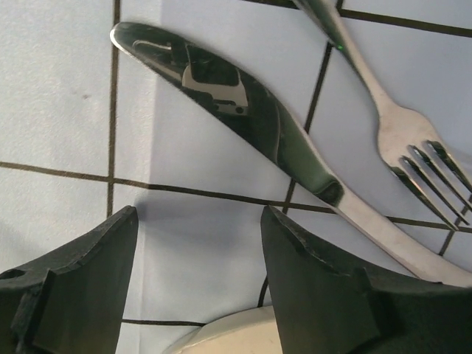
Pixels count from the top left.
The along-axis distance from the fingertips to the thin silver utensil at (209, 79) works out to 30 mm.
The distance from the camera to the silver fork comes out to 136 mm.
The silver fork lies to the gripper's right.
